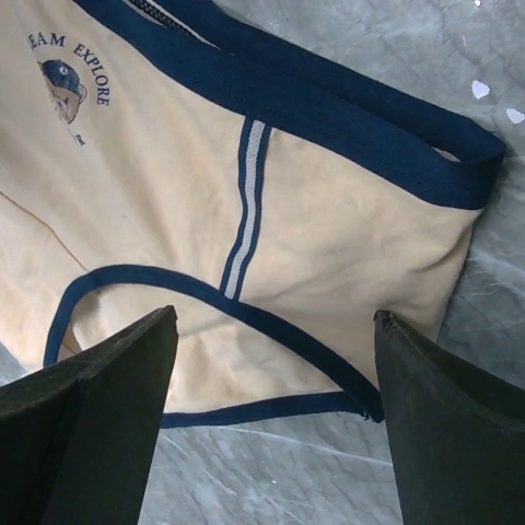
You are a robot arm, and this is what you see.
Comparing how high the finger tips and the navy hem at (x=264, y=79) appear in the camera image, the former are lower.
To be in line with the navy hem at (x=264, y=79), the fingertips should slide 0.2 centimeters to the left.
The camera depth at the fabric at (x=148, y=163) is 17.1 centimeters.
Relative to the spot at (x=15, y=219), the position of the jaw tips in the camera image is lower.
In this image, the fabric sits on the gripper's left.
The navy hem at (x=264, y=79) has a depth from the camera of 13.5 centimeters.
